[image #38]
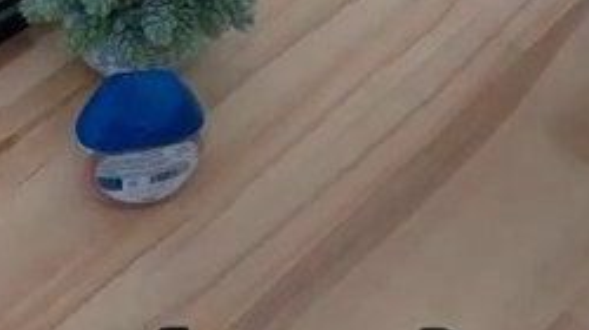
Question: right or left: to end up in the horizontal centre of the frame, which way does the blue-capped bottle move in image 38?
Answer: right

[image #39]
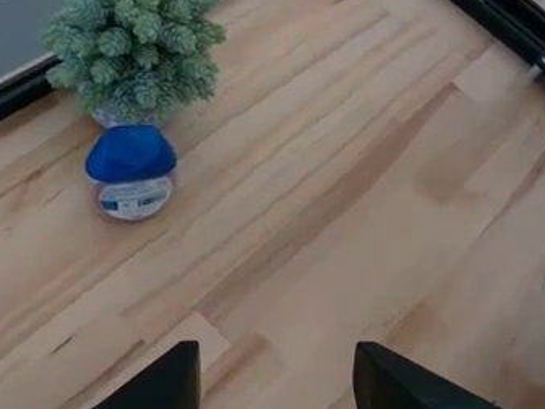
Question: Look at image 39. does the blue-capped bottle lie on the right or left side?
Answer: left

